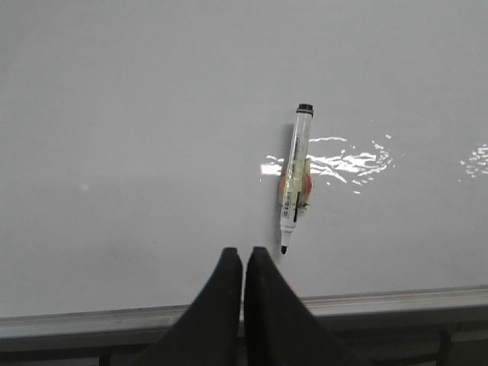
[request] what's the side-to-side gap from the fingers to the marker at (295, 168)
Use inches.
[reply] Right: 1.9 in
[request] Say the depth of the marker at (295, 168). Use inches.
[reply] 12.9 in
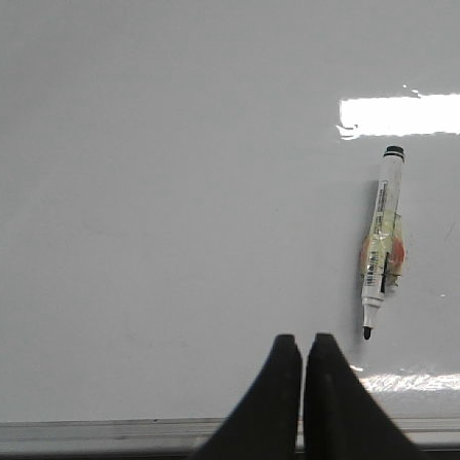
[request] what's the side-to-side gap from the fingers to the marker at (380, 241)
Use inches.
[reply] Right: 2.1 in
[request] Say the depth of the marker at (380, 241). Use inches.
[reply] 13.3 in
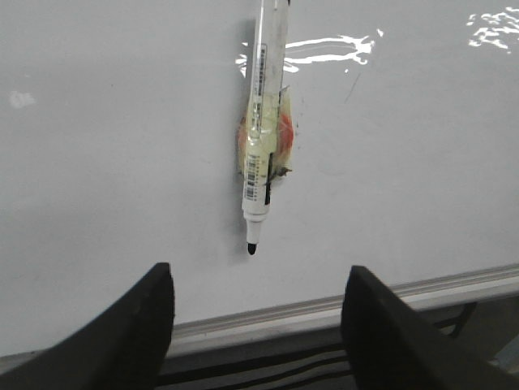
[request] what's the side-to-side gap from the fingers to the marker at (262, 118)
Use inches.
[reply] Right: 0.1 in
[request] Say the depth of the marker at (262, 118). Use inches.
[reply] 7.6 in
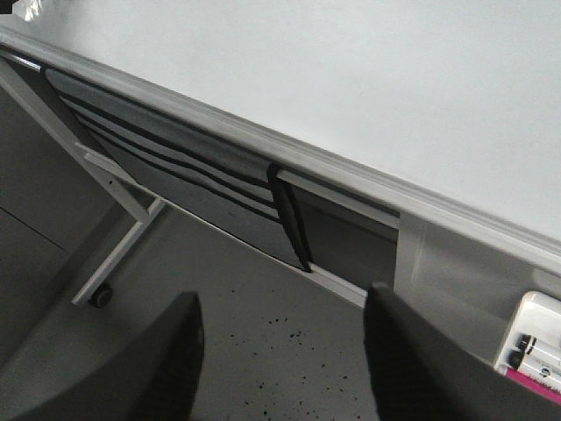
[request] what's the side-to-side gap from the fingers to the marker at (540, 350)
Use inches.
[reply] Right: 8.0 in
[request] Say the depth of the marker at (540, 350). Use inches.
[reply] 13.4 in
